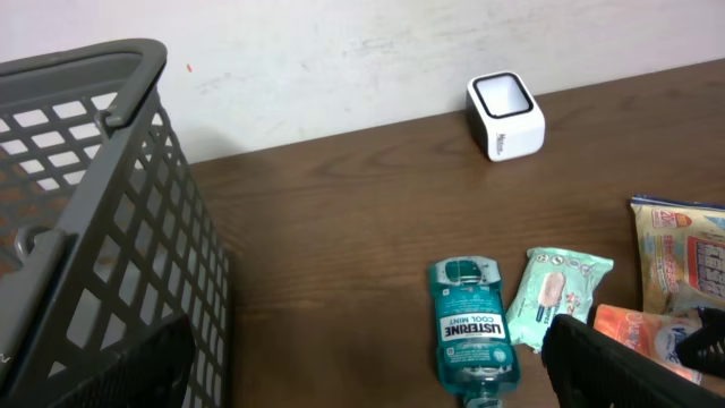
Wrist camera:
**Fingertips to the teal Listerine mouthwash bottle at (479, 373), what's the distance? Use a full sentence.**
The separation between the fingertips and the teal Listerine mouthwash bottle at (479, 373) measures 0.264 metres.

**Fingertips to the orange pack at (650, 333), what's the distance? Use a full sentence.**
The separation between the fingertips and the orange pack at (650, 333) measures 0.323 metres.

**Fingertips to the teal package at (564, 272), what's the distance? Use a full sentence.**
The separation between the fingertips and the teal package at (564, 272) measures 0.347 metres.

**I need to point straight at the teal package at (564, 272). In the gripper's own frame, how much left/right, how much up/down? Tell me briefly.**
Move 0.204 metres right and 0.155 metres down.

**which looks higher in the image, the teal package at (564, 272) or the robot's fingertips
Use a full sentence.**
In the image, the teal package at (564, 272) appears higher than the robot's fingertips.

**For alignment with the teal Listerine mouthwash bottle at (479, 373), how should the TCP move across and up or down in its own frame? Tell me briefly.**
You'd move 0.098 metres right and 0.195 metres down.

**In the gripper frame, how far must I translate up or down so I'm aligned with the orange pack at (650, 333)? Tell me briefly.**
Move the gripper 0.157 metres down.

